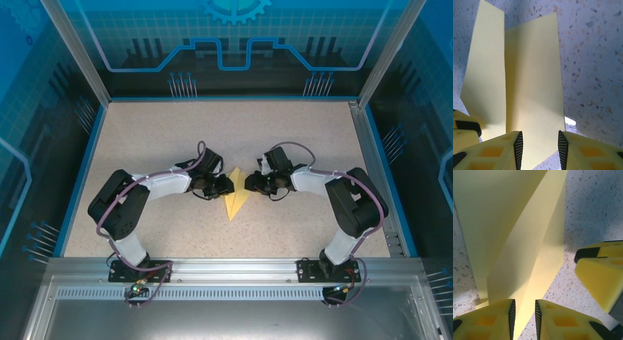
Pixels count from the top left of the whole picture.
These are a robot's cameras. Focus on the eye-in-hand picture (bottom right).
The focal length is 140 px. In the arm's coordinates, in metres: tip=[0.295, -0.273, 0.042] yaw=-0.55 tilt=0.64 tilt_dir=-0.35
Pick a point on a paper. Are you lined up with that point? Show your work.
Paper: at (516, 248)
Spot straight below the gripper: (504, 286)
Offset right in the picture: about 0.013 m
Offset up in the picture: about 0.031 m
Picture right, in the arm's axes = (cos(yaw), sin(yaw)) = (cos(-0.55), sin(-0.55)) = (0.853, -0.523)
Picture up, in the arm's axes = (-sin(yaw), cos(yaw)) = (0.523, 0.853)
Move = offset right * picture right + offset up * picture up = 0.013 * (0.853, -0.523) + 0.031 * (0.523, 0.853) = (0.027, 0.020) m
Target = tip + move = (0.295, -0.273) + (0.027, 0.020) = (0.322, -0.253) m
Distance to move = sqrt(0.027^2 + 0.020^2) = 0.034 m
Lined up (within 0.02 m)? 0.034 >= 0.02, so no
